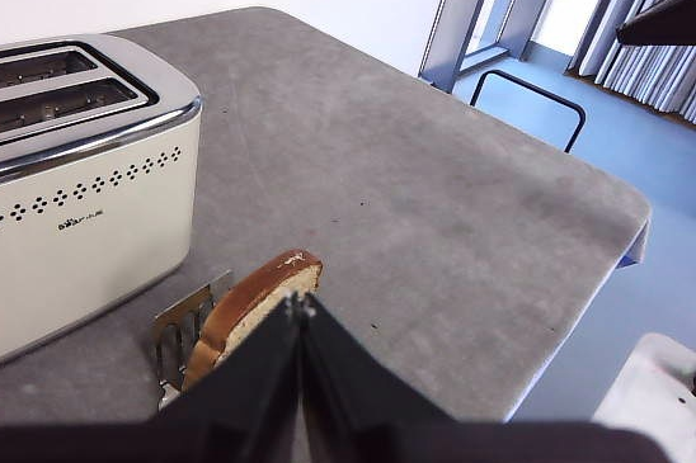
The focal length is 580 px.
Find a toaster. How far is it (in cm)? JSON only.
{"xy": [37, 232], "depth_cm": 36.9}
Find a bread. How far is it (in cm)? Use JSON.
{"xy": [258, 297], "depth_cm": 34.1}
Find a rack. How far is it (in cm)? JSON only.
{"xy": [183, 327], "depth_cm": 47.8}
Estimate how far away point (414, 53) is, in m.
1.730
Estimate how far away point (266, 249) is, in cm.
58.3
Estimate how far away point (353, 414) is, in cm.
8.0
